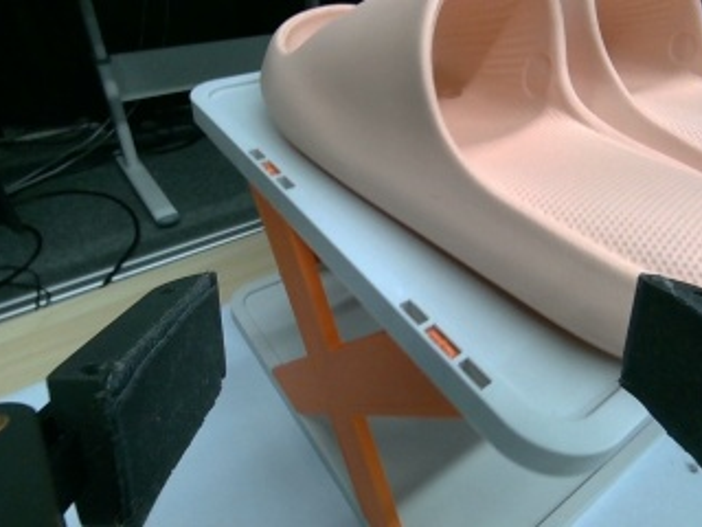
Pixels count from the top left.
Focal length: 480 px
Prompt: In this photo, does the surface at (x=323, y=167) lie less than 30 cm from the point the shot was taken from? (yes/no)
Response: Yes.

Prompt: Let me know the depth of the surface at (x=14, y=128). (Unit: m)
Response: About 1.854 m.

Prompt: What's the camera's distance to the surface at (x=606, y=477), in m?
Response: About 0.272 m.

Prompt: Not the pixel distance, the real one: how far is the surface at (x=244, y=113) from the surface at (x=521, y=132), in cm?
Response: About 13.6 cm.

